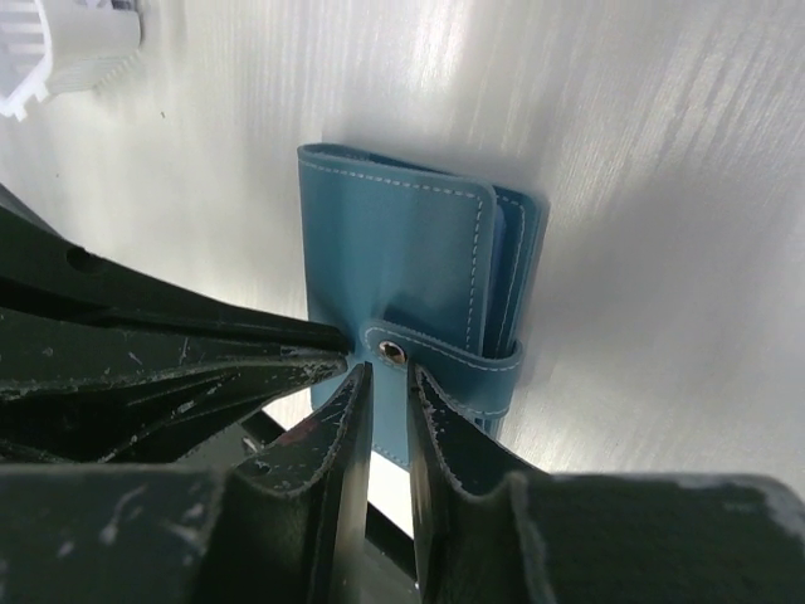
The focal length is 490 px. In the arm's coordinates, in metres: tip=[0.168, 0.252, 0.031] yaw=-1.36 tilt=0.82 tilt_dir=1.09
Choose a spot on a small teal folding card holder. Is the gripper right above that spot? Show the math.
Small teal folding card holder: pixel (420, 254)
Where the gripper would land: (400, 366)
Gap right in the picture ≈ 0.005 m
Gap up in the picture ≈ 0.037 m
Picture right, in the arm's axes = (cos(yaw), sin(yaw)) = (cos(-1.36), sin(-1.36)) = (0.209, -0.978)
Picture up, in the arm's axes = (-sin(yaw), cos(yaw)) = (0.978, 0.209)
Move = gap right * picture right + gap up * picture up = 0.005 * (0.209, -0.978) + 0.037 * (0.978, 0.209) = (0.037, 0.003) m
Goal = tip + move = (0.168, 0.252) + (0.037, 0.003) = (0.205, 0.255) m
Length of the move = sqrt(0.037^2 + 0.003^2) = 0.037 m
Lined up (within 0.02 m)? 0.037 >= 0.02, so no
